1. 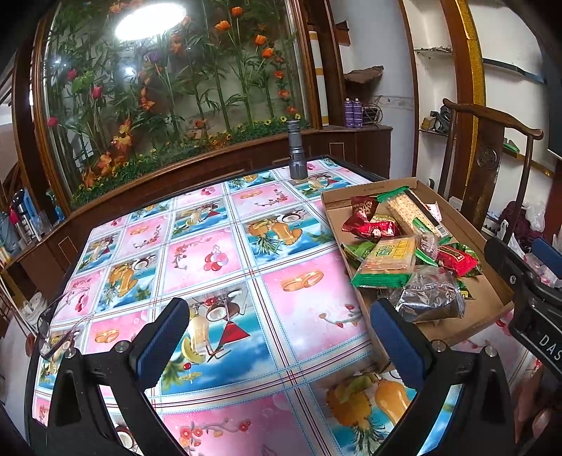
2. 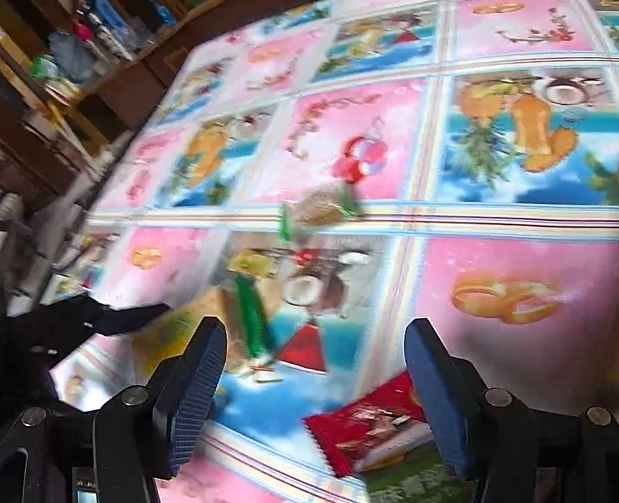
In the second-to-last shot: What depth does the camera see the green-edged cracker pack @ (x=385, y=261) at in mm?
174 millimeters
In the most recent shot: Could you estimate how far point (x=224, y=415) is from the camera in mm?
190 millimeters
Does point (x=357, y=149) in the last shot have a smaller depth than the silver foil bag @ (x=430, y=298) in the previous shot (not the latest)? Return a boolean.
False
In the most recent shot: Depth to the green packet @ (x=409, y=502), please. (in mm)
103 millimeters
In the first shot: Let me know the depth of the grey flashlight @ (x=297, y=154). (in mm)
514 millimeters
